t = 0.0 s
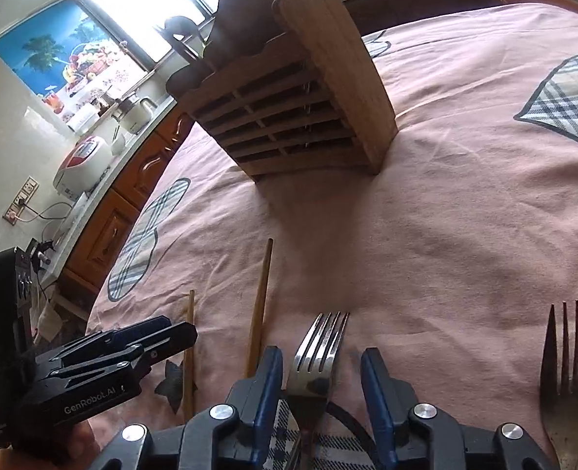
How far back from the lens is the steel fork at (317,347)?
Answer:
138 millimeters
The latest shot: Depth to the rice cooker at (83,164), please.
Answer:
1059 millimeters
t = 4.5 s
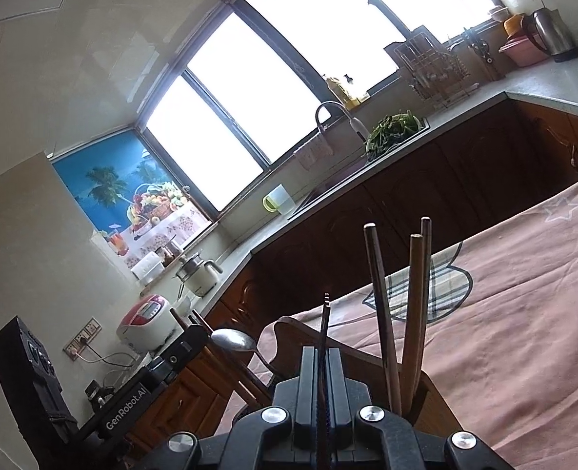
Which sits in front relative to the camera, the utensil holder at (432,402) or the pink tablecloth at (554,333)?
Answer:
the utensil holder
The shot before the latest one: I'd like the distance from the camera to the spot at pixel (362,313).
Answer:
145 millimeters
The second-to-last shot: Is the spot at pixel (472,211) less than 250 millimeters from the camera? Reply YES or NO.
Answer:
YES
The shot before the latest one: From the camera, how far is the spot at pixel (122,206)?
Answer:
1060 millimeters
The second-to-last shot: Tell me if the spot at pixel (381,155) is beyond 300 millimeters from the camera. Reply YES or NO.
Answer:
NO
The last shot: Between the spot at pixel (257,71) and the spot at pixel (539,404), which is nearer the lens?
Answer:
the spot at pixel (539,404)
